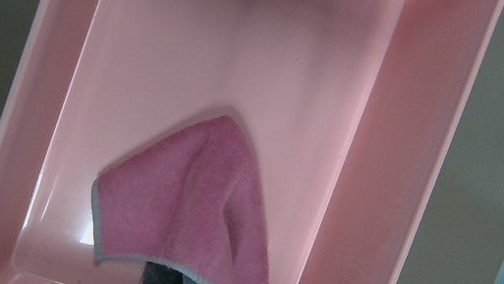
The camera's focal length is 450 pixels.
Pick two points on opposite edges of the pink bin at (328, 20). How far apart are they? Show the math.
Physical size ≈ 24.3 cm
Opposite edges: (15, 75), (421, 212)
Size in pixels = √((421 − 15)² + (212 − 75)²) = 428 px
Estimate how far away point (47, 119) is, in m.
0.305
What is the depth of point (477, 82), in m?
0.375
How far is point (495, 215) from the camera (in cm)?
38.8
